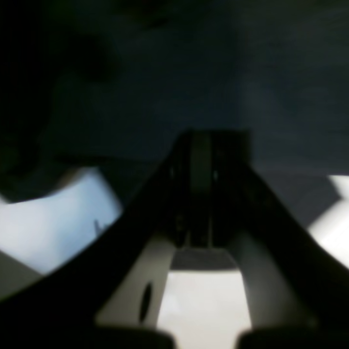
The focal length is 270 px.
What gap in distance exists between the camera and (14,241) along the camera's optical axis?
244mm

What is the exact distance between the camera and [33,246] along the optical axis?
23.9cm

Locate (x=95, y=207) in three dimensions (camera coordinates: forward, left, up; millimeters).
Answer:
(201, 56, -24)

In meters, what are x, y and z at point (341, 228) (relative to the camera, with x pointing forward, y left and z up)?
(0.143, -0.097, -0.031)

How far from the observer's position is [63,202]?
21.3cm

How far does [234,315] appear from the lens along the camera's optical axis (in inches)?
7.41

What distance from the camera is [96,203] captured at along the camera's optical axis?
19.9 centimetres

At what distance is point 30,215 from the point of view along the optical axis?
0.23m

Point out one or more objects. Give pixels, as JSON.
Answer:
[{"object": "t-shirt", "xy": [330, 96]}]

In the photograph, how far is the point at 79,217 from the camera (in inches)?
8.34

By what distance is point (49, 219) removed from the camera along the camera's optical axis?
22.3 cm
